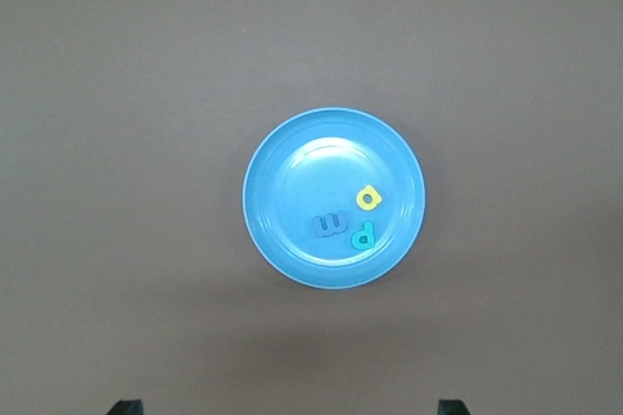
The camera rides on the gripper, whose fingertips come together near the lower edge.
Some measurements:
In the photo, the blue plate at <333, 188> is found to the right of the gripper.
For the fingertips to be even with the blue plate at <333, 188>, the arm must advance 399 millimeters.
